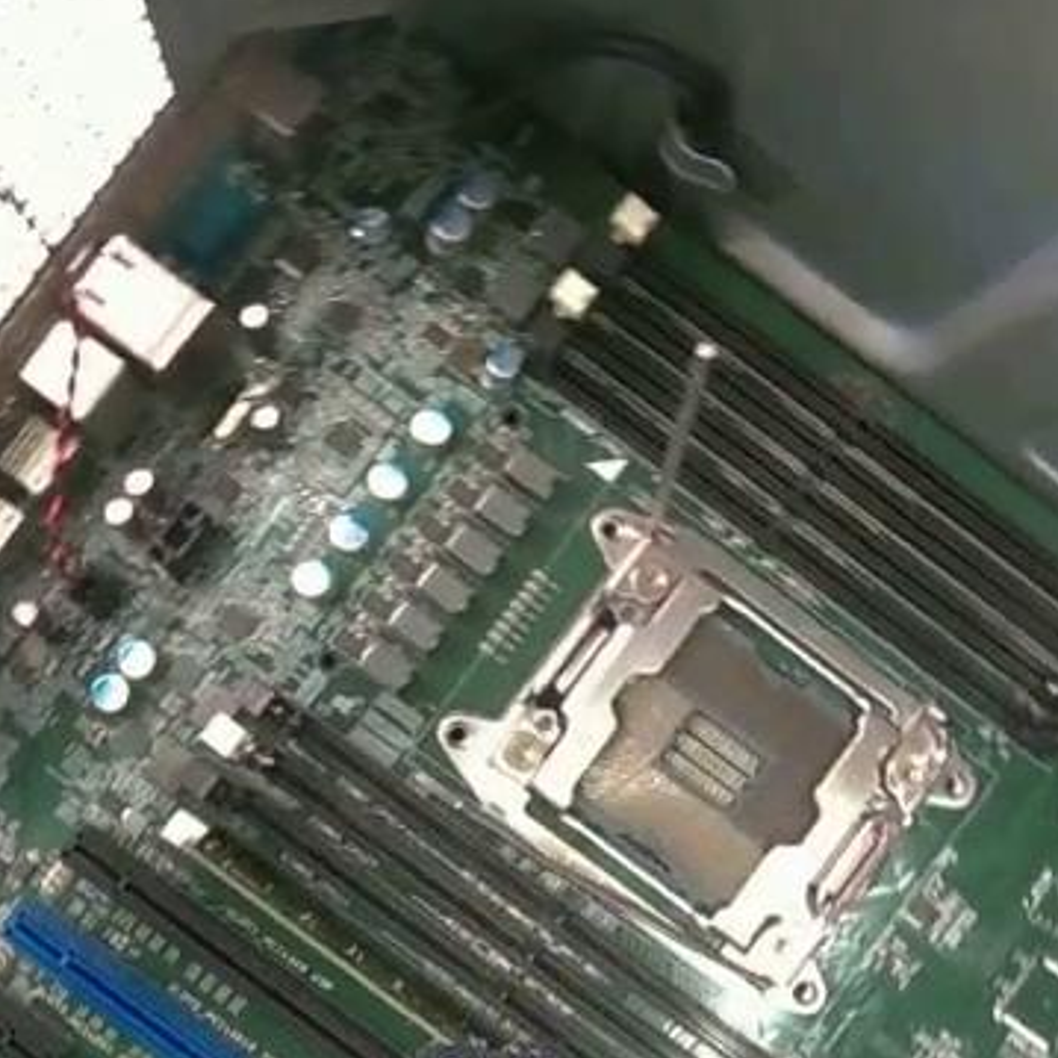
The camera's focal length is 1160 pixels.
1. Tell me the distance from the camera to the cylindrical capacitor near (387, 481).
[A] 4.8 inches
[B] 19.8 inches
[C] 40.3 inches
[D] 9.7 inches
D
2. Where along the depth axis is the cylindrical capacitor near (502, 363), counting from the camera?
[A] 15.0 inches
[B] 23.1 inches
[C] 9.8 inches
C
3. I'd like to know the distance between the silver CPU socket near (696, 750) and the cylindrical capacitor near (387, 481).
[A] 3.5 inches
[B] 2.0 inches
A
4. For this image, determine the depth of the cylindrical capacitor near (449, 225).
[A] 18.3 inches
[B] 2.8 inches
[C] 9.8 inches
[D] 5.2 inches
C
